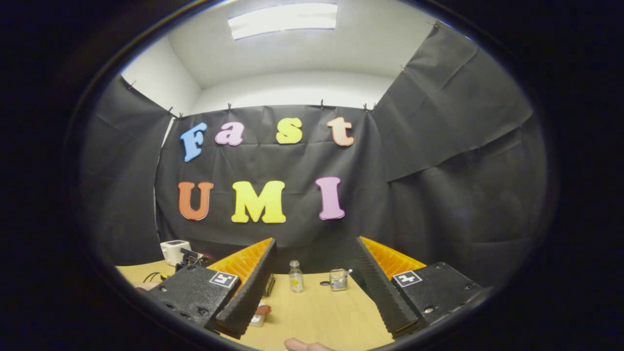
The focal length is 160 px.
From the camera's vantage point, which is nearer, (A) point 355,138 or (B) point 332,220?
(B) point 332,220

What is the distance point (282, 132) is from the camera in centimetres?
114.3

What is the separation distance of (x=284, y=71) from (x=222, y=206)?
8.921ft

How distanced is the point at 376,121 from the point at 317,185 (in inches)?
32.63

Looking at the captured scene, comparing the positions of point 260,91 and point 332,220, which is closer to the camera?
point 332,220

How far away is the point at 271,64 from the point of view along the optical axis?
6.302 ft

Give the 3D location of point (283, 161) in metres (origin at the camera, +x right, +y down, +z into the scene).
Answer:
(-0.200, -0.140, 1.067)

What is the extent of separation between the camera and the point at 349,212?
99.8 centimetres

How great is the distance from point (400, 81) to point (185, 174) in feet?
5.97

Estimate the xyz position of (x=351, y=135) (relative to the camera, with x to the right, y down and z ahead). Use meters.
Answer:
(0.311, -0.395, 1.195)

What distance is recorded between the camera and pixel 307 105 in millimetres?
1272

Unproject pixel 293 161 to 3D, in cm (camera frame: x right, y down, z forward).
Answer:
(-13.6, -14.1, 108.1)

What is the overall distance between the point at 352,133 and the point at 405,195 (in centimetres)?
69.8

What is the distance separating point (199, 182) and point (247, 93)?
1.77m

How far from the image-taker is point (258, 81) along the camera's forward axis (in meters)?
2.01

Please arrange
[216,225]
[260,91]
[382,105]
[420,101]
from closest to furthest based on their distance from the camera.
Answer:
[420,101]
[216,225]
[382,105]
[260,91]

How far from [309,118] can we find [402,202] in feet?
3.36

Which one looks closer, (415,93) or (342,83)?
(415,93)

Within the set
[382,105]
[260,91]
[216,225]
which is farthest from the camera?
[260,91]

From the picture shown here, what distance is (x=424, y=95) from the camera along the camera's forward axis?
1.987 ft

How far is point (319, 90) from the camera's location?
6.328 ft

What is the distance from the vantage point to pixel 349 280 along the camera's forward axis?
62.9 cm

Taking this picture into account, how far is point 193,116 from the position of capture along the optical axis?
1.09 m
